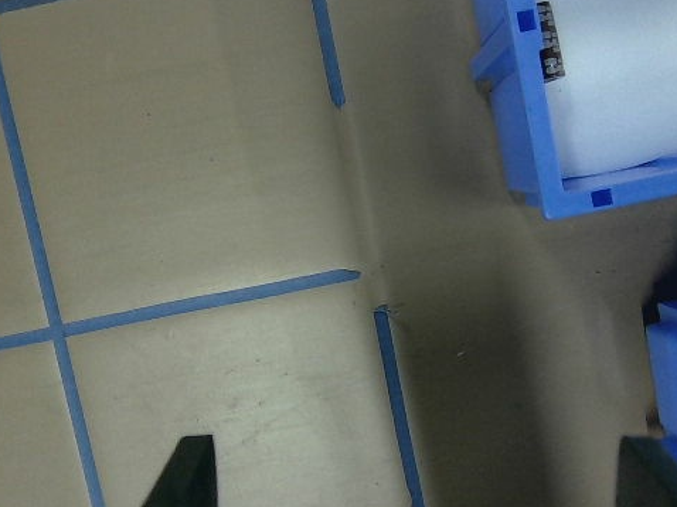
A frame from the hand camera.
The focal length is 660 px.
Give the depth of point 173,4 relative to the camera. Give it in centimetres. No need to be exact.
approximately 46 centimetres
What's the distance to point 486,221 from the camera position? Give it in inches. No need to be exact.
approximately 18 inches
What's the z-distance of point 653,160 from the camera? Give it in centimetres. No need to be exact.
approximately 45 centimetres
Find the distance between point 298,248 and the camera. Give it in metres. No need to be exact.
approximately 0.47 metres
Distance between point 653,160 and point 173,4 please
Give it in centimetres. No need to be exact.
approximately 35 centimetres
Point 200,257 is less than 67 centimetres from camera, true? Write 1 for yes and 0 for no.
1
